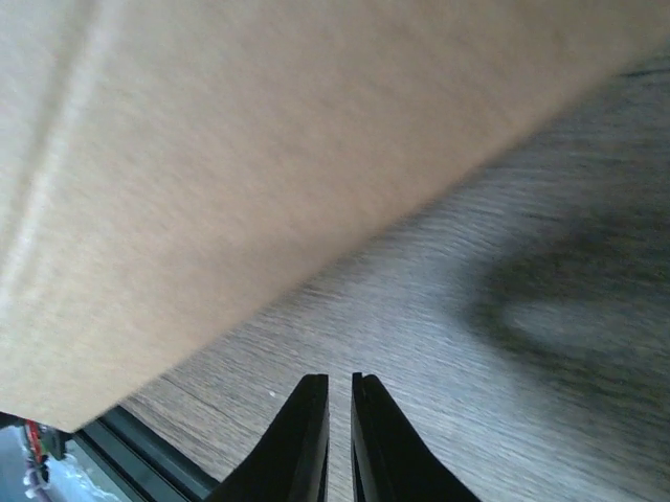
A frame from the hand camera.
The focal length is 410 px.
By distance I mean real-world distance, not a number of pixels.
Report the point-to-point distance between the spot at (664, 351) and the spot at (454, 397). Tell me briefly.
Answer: Approximately 0.052 m.
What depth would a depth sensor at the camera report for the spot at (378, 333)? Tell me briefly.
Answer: Roughly 0.133 m.
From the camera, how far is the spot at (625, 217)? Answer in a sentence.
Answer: It's roughly 0.088 m from the lens.
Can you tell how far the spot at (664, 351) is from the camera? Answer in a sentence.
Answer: The depth is 0.086 m.
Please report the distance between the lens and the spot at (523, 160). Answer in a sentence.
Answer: The spot at (523, 160) sits about 0.099 m away.
